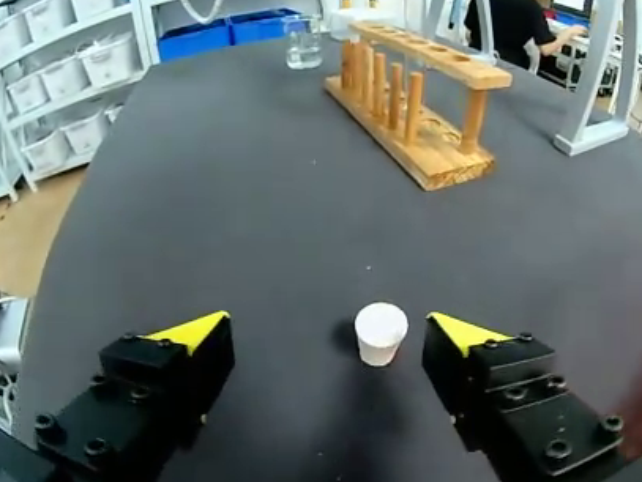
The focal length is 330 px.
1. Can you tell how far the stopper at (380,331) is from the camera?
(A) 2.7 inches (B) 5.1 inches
B
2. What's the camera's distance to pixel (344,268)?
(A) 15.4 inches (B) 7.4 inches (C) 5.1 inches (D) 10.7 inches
B
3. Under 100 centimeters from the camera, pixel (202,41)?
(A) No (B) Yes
A
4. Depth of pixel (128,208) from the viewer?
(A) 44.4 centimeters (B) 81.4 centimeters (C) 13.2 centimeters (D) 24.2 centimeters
D
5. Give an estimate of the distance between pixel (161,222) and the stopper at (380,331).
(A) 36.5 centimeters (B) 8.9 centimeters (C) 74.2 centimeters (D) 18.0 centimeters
D
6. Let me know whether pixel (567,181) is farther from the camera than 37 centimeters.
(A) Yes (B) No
B
